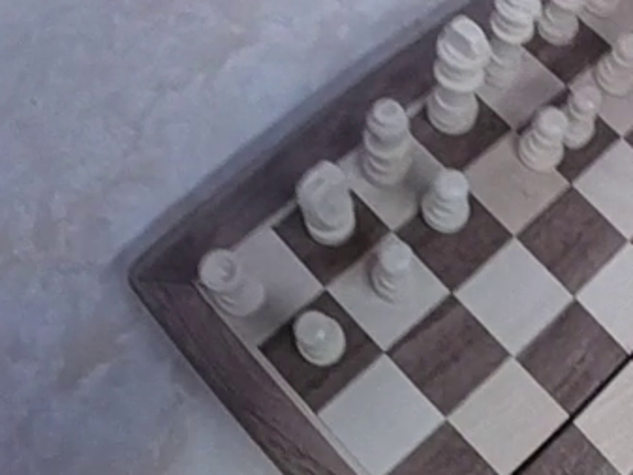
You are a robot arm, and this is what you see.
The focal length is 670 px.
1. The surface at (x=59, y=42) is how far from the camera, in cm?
30.5cm
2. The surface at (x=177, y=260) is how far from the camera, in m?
0.235m
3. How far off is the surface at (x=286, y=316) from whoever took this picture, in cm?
22.4cm
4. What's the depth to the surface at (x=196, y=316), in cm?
22.8cm
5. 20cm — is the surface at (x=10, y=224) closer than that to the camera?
No
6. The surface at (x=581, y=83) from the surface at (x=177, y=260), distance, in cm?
16.8cm
